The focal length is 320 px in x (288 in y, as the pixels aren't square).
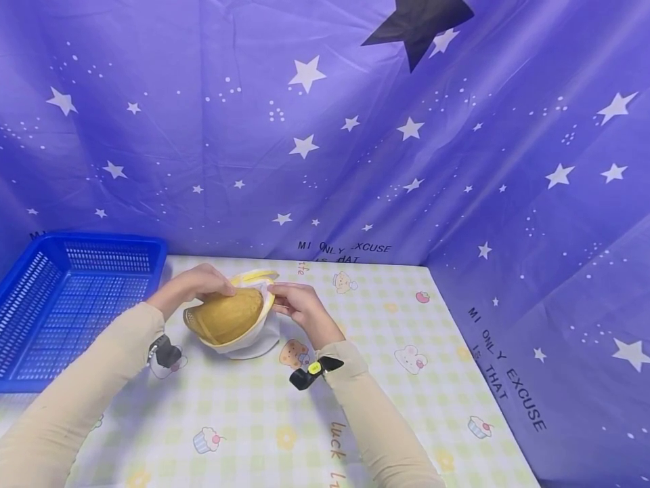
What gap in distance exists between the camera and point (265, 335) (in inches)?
24.90

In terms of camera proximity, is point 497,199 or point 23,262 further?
point 497,199

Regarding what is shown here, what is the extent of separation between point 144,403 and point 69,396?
24.4cm

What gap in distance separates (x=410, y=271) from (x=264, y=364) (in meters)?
0.51

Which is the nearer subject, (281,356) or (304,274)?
(281,356)

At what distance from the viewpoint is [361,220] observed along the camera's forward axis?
2.558 ft

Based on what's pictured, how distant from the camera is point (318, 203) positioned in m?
0.72

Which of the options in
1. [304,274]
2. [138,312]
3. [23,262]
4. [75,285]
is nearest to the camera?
[138,312]

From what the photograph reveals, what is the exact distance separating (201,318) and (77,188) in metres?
0.38

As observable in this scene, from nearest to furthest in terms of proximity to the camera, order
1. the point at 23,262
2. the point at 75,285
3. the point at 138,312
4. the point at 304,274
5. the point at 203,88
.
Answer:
the point at 138,312, the point at 203,88, the point at 23,262, the point at 75,285, the point at 304,274

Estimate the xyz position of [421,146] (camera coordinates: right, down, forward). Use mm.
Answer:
(184, -209, 641)

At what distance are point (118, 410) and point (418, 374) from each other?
58.2cm

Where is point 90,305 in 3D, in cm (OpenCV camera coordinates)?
(-48.9, 14.4, 61.2)

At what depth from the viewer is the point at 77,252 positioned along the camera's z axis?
0.64m

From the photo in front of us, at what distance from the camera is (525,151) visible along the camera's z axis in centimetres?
68.4

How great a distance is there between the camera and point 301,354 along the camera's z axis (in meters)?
0.67

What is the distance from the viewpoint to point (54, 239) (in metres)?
0.60

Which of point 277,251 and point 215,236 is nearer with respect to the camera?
point 215,236

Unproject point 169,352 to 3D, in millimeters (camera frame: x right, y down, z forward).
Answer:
(-219, 170, 426)

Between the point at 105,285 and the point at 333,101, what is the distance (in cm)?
62.7

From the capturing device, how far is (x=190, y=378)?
0.57m

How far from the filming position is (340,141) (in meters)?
0.56

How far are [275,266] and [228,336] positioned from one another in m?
0.30
